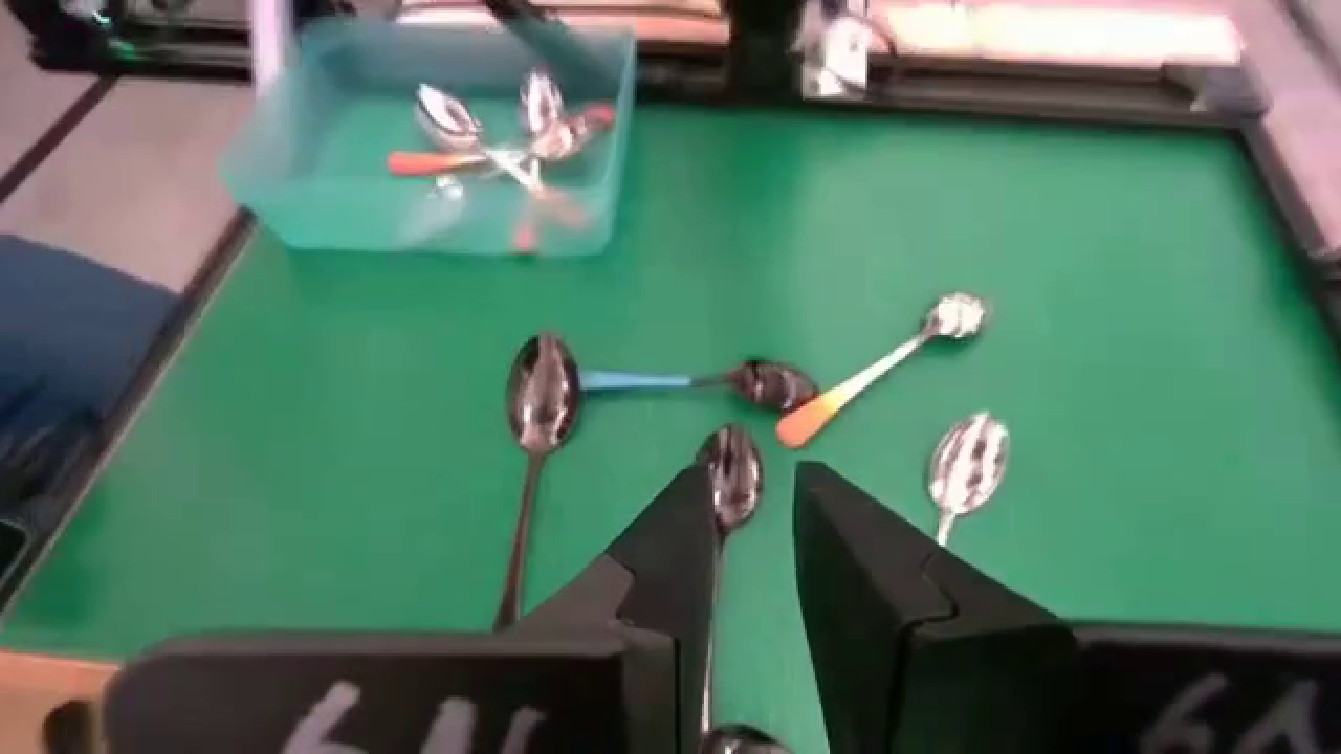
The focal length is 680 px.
### After turning the image 90 degrees clockwise, is the plain metal spoon at pixel (971,457) above or below the light blue handle at pixel (598,380)?
below

### If the arm was aimed at the plain metal spoon at pixel (971,457) but stopped at the light blue handle at pixel (598,380), on which side of its target did it miss, right or left?
left

